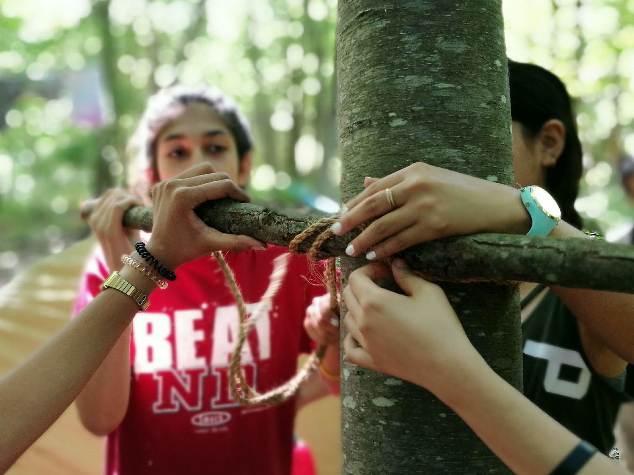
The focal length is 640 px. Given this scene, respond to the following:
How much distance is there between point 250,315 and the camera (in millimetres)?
1997

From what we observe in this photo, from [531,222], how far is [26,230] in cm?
1949

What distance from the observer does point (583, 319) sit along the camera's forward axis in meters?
1.42

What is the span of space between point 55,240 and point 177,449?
16.3 metres

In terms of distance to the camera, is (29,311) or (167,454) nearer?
(167,454)

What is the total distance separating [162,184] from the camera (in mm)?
1341

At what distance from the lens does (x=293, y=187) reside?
11103 mm

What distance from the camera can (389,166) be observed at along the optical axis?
1.16 metres

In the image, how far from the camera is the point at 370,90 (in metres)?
1.19

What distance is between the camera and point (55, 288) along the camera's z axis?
399 centimetres

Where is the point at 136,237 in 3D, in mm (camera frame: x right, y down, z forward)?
(-504, 0, 1769)

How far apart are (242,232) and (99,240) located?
57 centimetres

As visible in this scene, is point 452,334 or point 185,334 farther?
point 185,334

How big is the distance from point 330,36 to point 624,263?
57.3 feet

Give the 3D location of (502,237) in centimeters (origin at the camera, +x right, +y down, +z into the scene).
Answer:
(28, 0, 98)

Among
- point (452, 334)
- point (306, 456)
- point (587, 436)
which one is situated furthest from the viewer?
point (306, 456)

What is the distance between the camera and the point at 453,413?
1.12 metres

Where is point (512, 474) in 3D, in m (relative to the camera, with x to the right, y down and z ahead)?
(0.35, 0.43, 1.16)

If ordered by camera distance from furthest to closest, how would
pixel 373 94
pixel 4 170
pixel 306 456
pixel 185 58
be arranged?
1. pixel 4 170
2. pixel 185 58
3. pixel 306 456
4. pixel 373 94

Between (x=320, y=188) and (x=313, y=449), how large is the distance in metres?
12.2

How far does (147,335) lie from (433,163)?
48.4 inches

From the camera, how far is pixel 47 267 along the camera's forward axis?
13.6ft

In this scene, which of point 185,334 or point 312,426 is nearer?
point 185,334
